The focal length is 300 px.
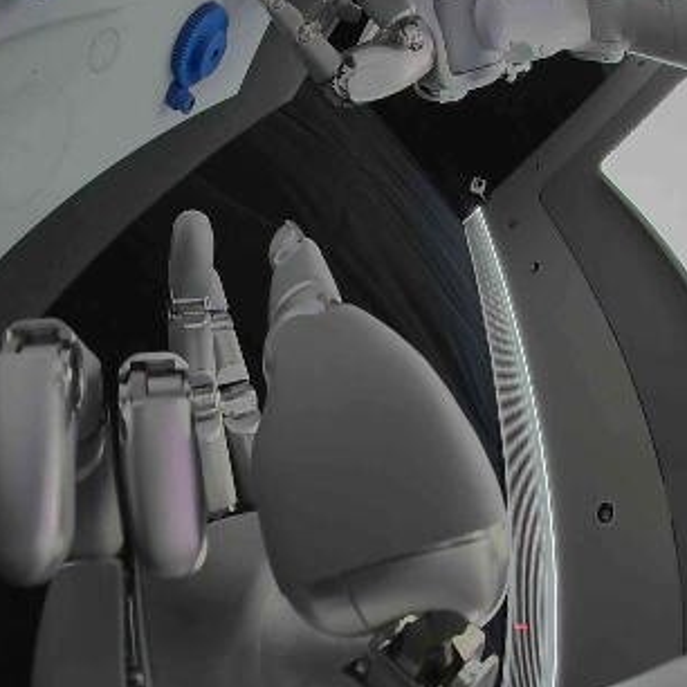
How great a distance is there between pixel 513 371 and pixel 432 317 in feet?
2.544

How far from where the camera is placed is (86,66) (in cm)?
9.8

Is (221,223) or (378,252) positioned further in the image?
(378,252)

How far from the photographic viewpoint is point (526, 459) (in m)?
1.472

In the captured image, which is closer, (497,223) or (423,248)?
(423,248)

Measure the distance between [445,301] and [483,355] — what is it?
1.526 ft

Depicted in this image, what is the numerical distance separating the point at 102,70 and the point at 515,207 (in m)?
2.701

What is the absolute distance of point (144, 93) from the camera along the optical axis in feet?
0.534

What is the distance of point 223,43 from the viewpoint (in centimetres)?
18.7

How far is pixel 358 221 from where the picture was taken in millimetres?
1188

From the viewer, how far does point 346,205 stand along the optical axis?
1.171 meters

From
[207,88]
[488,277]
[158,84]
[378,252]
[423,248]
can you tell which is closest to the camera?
[158,84]

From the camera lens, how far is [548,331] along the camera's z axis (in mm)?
1632

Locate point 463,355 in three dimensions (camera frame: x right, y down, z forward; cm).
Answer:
(63.6, 5.4, 156.0)

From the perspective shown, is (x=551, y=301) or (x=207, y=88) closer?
(x=207, y=88)

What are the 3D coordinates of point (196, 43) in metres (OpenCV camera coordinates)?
(-0.103, -0.183, 0.166)

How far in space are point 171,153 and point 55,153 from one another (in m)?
0.190

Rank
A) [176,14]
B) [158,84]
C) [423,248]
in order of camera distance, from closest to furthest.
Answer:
1. [176,14]
2. [158,84]
3. [423,248]

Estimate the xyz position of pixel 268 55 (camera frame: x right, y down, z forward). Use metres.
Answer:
(-0.093, -0.329, 0.345)

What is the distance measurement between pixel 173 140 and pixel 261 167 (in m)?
0.665

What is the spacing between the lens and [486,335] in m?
2.025

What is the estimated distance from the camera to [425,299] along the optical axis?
140.8cm

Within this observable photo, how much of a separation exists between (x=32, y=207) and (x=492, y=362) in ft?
7.098
